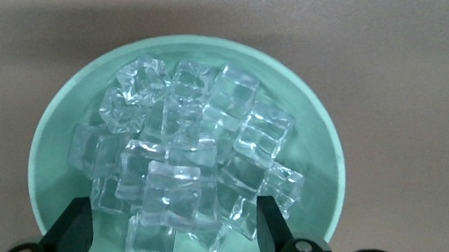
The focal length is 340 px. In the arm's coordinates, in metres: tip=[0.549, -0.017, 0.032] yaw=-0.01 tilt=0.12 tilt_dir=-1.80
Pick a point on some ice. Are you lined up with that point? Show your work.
Ice: pixel (184, 154)
Where the gripper would land: (176, 192)
Offset right in the image ≈ 0.005 m
Offset up in the image ≈ 0.021 m
Image right, in the arm's axes = (cos(yaw), sin(yaw)) = (cos(-0.01), sin(-0.01)) = (1.000, -0.010)
Image up, in the arm's axes = (-sin(yaw), cos(yaw)) = (0.010, 1.000)
Move = offset right × image right + offset up × image up = 0.005 × (1.000, -0.010) + 0.021 × (0.010, 1.000) = (0.005, 0.021) m
Target = tip + move = (0.549, -0.017) + (0.005, 0.021) = (0.554, 0.004) m
Length of the move = √(0.005² + 0.021²) = 0.022 m
Lined up (within 0.02 m)? 0.022 ≥ 0.02, so no
